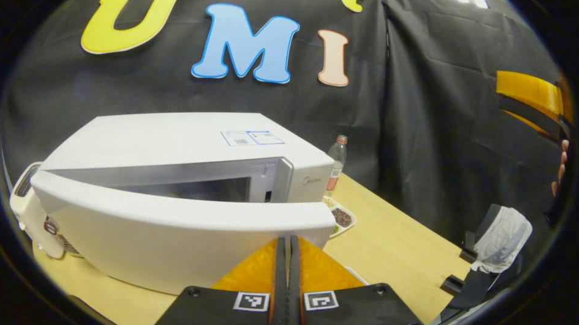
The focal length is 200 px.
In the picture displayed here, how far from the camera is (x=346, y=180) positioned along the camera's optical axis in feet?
2.541

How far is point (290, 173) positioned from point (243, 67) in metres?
0.497

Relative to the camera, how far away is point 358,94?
87.1 centimetres

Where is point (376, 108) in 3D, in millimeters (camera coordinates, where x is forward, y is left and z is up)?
(929, -468, 325)

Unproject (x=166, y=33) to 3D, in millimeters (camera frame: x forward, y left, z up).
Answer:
(354, 361, 425)

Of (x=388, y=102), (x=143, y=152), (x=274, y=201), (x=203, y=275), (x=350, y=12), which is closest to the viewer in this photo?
(x=203, y=275)

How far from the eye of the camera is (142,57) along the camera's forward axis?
1.151 feet

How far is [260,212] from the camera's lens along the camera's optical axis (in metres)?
0.137

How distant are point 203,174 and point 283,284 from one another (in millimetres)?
171

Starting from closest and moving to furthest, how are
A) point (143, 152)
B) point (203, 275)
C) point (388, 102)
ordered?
point (203, 275) < point (143, 152) < point (388, 102)

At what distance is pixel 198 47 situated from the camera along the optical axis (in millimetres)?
442

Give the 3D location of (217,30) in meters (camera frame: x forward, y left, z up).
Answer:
(0.441, 0.225, 0.466)

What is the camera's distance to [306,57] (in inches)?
25.89

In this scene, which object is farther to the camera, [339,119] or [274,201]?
[339,119]

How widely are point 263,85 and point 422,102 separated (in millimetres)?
821

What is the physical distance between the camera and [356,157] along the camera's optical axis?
0.973 metres

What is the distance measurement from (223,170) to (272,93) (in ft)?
1.698

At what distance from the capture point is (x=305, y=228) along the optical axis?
0.138 metres

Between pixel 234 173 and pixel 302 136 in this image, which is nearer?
pixel 234 173

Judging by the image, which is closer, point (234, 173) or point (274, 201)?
point (234, 173)

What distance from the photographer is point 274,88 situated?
0.645 meters

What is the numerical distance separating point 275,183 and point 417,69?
41.21 inches

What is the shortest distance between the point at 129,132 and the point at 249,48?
496mm
